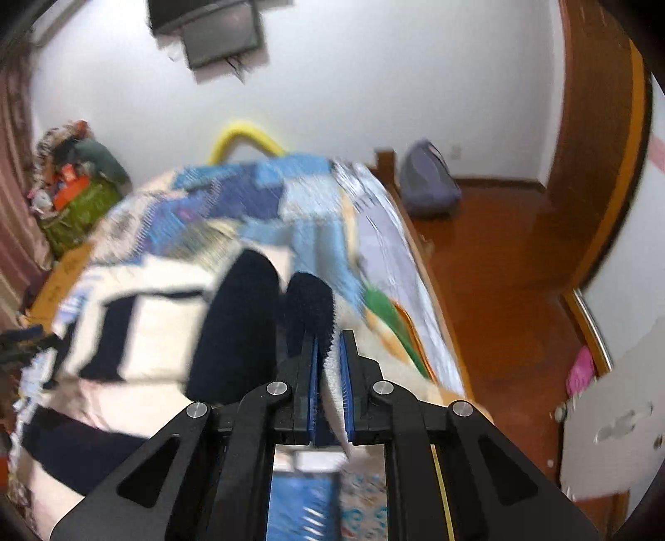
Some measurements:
If I'm looking through this camera, how far away is the spot at pixel (x=280, y=237) (meters)? Leave out the unit.
0.46
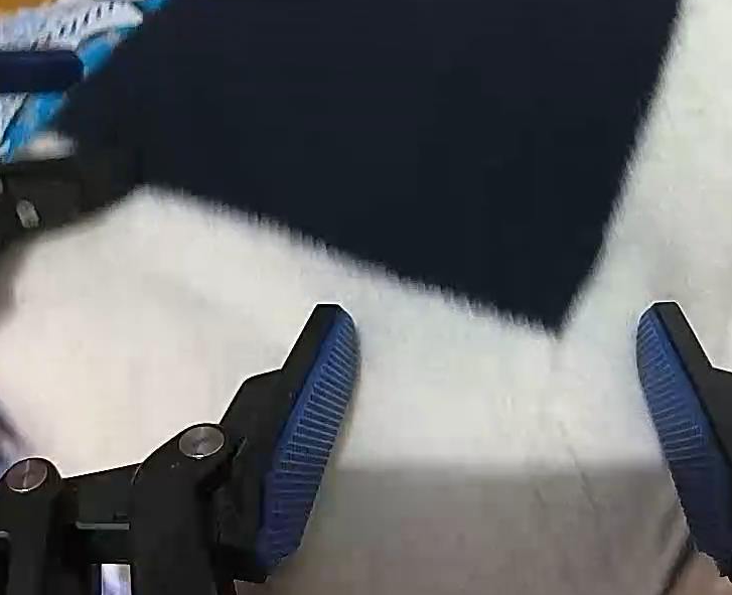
If I'm looking through this camera, how far away is the spot at pixel (x=292, y=459) (meters)? Leave out the unit.
0.08
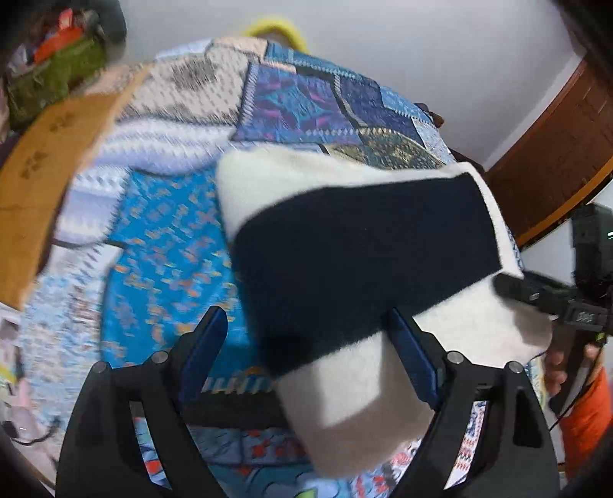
If I'm looking through this camera, how far away is the spot at pixel (x=393, y=115) (meters)? Leave out the unit.
0.48
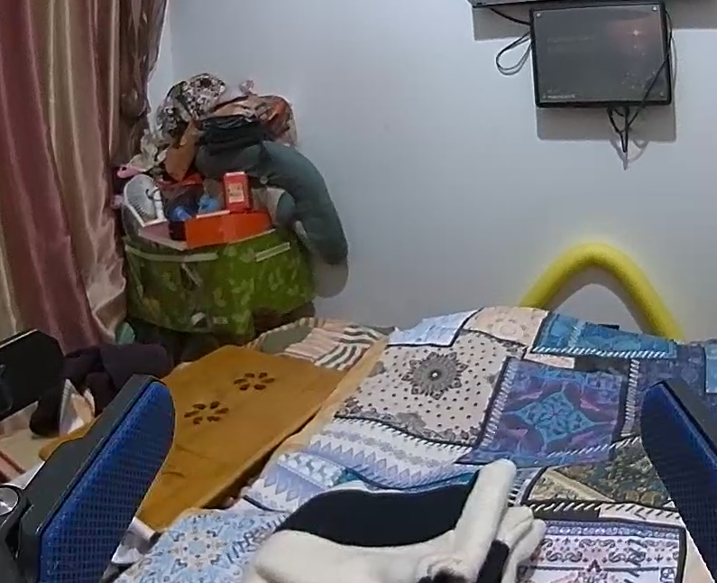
If I'm looking through this camera, how far away is the spot at pixel (x=187, y=142) (meters)? Leave out the unit.
1.90
